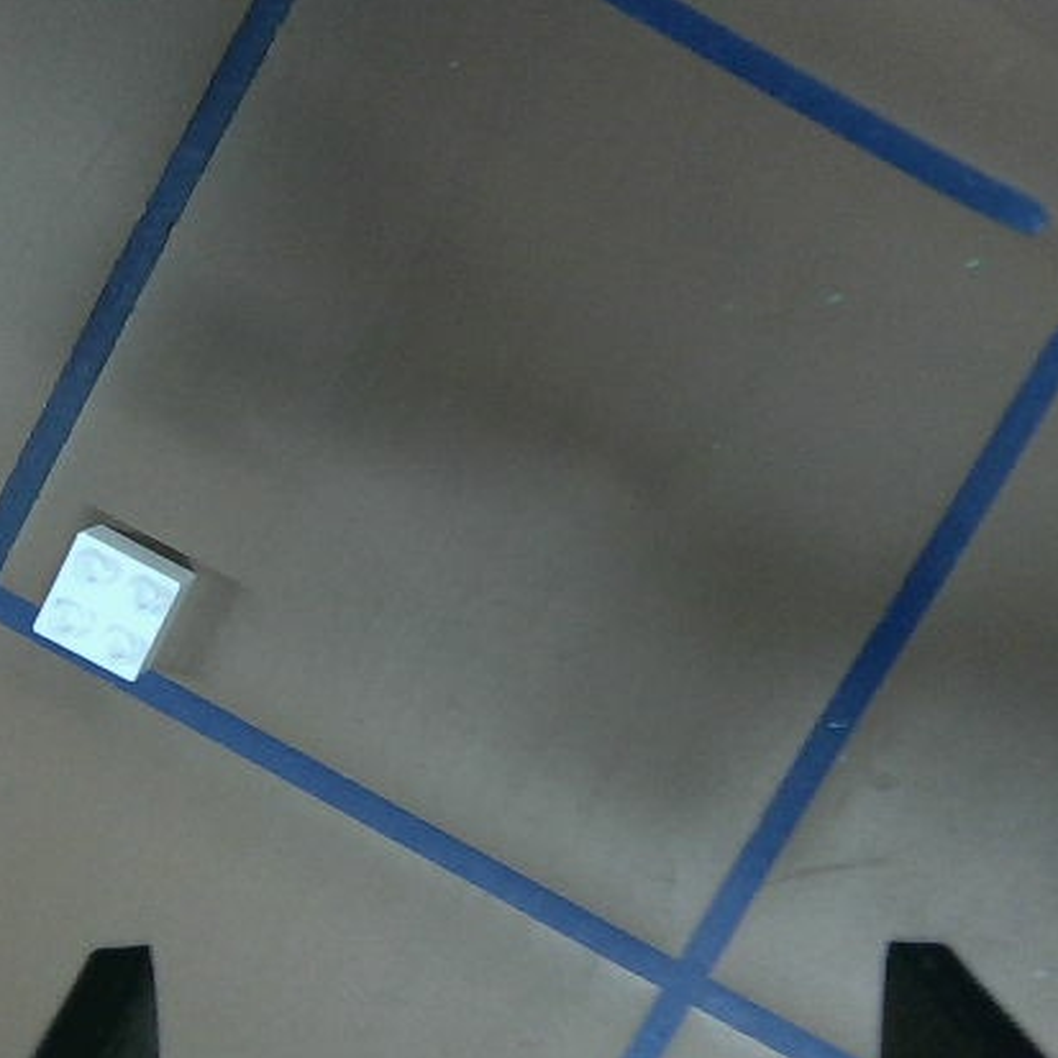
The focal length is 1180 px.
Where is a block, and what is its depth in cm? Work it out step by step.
Position in the image: (113, 595)
Edge pixels: (85, 656), (140, 546)
Size in pixels = √((140 − 85)² + (656 − 546)²) = 123 px
Real size ≈ 3.5 cm
Distance = focal length × real size / size in pixels = 1180 × 3.5 / 123 = 33.6 cm
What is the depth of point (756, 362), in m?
0.34
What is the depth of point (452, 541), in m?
0.35
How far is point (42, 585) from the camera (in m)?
0.35
